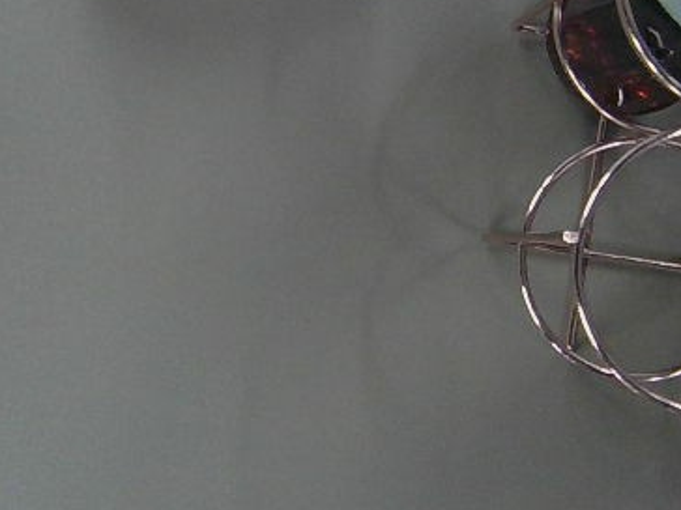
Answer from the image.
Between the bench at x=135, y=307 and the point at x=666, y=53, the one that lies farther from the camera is the bench at x=135, y=307.
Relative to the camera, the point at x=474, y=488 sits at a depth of 381 millimetres.
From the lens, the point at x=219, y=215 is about 367 millimetres away.
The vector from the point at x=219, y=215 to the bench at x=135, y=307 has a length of 53 millimetres.
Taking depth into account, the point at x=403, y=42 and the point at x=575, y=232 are 108 millimetres apart.
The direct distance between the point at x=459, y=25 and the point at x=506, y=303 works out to 120 millimetres.
